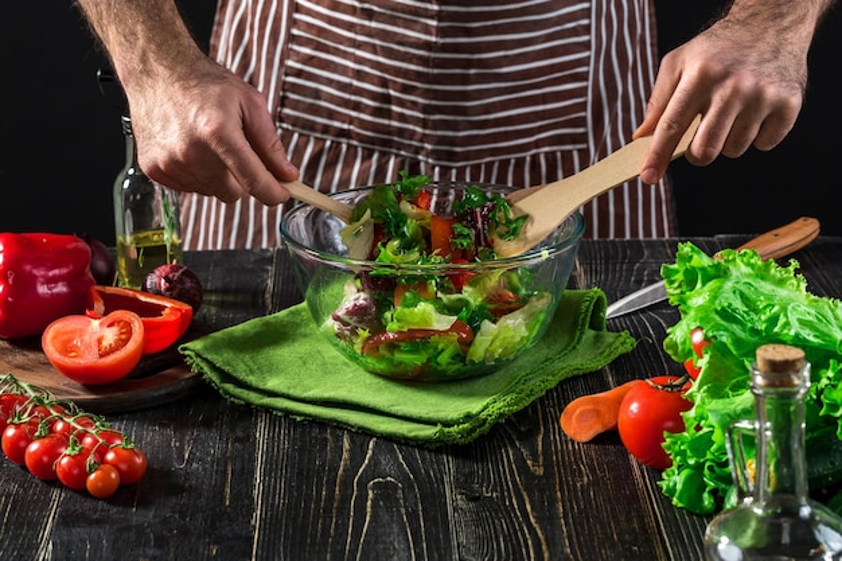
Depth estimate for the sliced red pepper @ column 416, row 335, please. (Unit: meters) Approximately 1.50 meters.
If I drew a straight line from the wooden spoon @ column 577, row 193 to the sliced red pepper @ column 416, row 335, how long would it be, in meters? Approximately 0.18 meters.
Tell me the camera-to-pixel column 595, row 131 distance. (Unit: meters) Its depth is about 1.98 meters.
